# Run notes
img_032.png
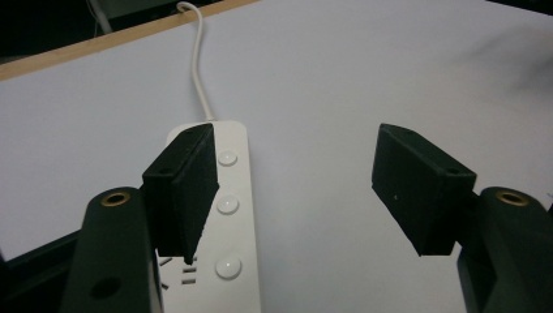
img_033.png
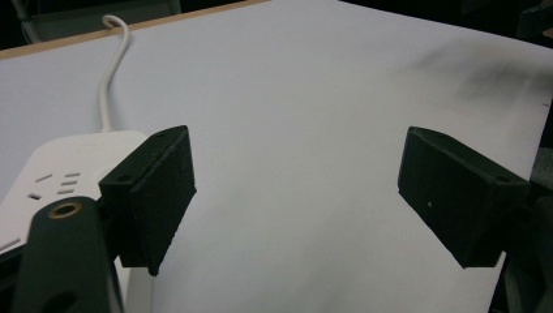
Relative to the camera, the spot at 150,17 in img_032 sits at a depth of 162.6 centimeters.
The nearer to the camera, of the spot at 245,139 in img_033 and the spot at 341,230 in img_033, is the spot at 341,230 in img_033.
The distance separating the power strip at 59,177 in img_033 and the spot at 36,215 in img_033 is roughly 11.6 centimeters.
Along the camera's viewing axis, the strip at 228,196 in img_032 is 19.9 centimeters out.
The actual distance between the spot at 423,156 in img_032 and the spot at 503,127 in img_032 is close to 28.2 centimeters.
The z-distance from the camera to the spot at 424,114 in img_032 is 30.4 centimeters.
